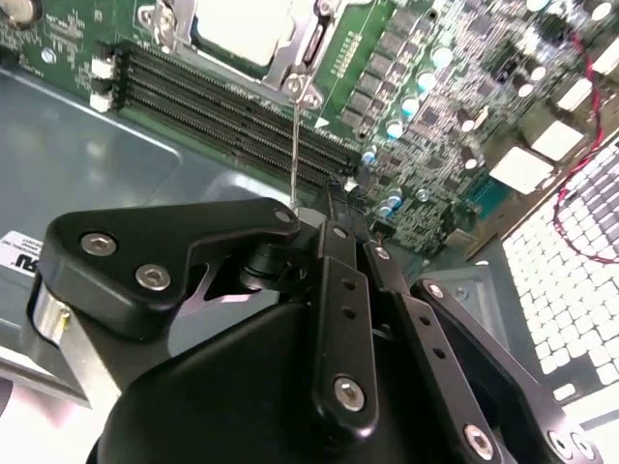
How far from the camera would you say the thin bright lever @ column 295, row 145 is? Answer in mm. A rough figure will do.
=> 215 mm.
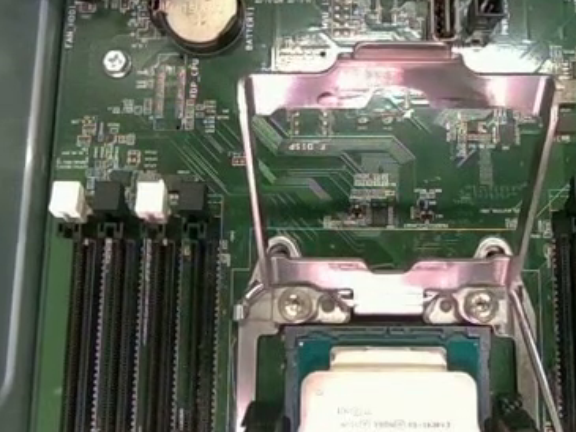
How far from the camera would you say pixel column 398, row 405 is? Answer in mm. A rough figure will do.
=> 151 mm.
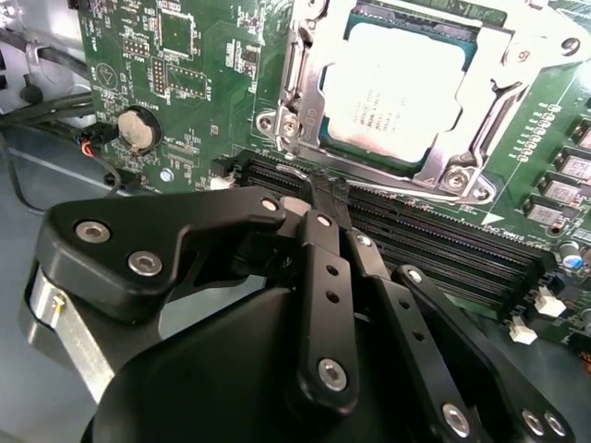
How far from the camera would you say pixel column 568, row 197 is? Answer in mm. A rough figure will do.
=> 129 mm.
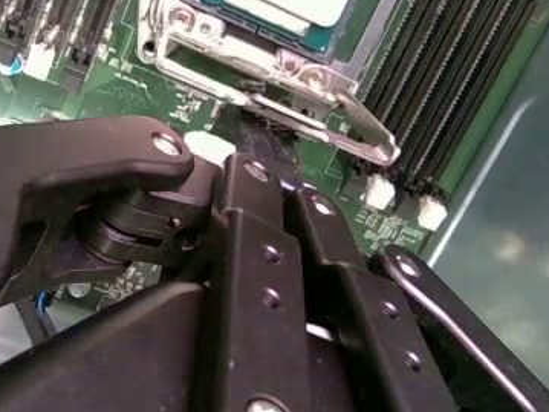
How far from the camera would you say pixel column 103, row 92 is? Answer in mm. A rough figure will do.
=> 190 mm.
